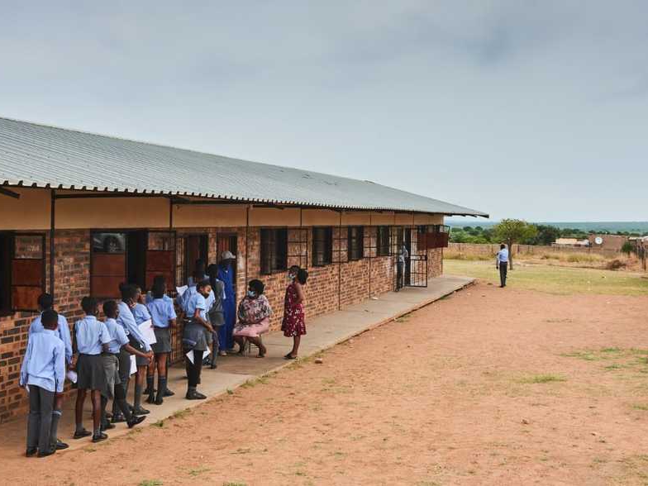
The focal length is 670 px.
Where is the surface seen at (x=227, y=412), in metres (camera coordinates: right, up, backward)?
(-1.18, -2.07, -8.21)

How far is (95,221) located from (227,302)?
3363 millimetres

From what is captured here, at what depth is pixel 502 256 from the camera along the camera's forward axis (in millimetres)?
24916

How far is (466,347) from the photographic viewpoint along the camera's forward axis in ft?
42.4

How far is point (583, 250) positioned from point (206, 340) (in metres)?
45.6

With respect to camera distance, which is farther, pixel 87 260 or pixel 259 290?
pixel 259 290

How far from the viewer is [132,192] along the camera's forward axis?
25.1 ft

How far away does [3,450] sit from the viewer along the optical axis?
651 cm

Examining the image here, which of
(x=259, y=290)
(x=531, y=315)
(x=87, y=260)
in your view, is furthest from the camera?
(x=531, y=315)

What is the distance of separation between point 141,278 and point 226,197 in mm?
1812

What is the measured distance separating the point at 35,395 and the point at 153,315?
2034mm

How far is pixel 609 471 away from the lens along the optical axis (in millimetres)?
6088

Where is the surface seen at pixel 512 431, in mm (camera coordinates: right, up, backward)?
(2069, -2070, -7391)

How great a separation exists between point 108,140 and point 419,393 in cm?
802

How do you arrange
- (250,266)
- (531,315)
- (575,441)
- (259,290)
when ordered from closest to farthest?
(575,441)
(259,290)
(250,266)
(531,315)

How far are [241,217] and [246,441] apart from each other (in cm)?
611

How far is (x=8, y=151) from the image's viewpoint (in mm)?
7647

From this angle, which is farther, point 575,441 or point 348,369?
point 348,369

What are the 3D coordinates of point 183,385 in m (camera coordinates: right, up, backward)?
(-1.95, -1.98, -9.33)

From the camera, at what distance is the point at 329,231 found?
56.2 feet

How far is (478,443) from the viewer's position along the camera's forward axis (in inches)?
274

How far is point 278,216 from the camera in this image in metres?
14.0

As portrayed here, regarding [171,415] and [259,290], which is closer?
[171,415]
